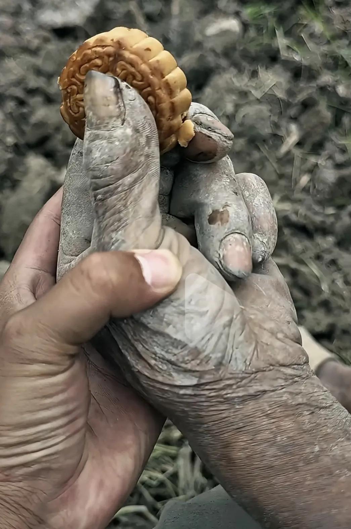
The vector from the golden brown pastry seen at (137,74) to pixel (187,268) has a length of 80mm.
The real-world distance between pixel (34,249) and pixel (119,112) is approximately 143mm.
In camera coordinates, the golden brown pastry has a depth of 327mm.
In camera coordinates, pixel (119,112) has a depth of 317mm.
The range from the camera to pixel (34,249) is 439mm.
